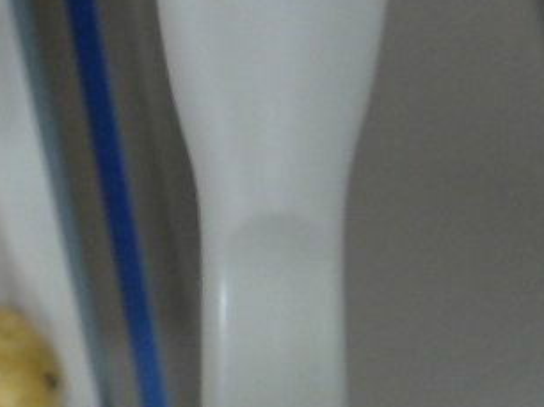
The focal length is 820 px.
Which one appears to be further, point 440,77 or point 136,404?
point 136,404

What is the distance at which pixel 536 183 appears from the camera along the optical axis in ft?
0.910

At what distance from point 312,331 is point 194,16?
1.96 inches

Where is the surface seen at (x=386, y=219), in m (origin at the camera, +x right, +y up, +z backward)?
(0.039, -0.005, -0.284)

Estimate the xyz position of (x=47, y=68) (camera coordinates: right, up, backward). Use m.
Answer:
(-0.077, 0.046, -0.276)

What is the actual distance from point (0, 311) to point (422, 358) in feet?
0.486

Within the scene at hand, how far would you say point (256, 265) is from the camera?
12.2 cm

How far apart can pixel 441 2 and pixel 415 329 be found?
0.369 ft

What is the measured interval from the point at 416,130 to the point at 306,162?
158mm

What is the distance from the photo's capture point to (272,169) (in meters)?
0.122

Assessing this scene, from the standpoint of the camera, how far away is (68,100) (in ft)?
0.912

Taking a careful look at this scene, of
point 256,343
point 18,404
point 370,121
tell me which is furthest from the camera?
point 370,121

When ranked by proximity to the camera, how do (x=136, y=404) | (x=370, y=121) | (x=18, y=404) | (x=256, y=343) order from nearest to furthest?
(x=256, y=343), (x=18, y=404), (x=370, y=121), (x=136, y=404)

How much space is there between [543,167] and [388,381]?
93 millimetres

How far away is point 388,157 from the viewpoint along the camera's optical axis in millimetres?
277

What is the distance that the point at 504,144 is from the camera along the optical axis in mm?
274

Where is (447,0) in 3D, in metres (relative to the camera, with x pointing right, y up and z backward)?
(0.054, 0.063, -0.260)

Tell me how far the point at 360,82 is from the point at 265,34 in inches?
0.65

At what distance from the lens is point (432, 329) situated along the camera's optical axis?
295mm

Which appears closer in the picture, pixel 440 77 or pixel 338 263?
pixel 338 263

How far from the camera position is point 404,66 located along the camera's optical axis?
267 mm

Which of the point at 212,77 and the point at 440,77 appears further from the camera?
the point at 440,77

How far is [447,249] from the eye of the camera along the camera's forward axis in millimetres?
286
